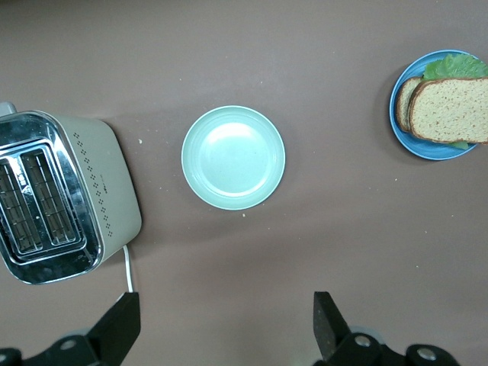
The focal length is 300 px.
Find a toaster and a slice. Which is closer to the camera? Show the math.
Toaster: at (70, 213), depth: about 42.3 cm
Slice: at (447, 110), depth: about 51.4 cm
Comparison: 42.3 < 51.4
Closer to the camera: toaster
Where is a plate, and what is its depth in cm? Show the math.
Pixel: (232, 152)
Opposite edges: (233, 105), (233, 209)
Apparent size = 209 - 105 = 104 px
Real size: about 20.0 cm
Distance from the camera = focal length * real size / apparent size = 300 * 20.0 / 104 = 57.7 cm
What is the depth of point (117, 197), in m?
0.510
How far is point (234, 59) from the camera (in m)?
0.561
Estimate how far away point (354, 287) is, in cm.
62.3
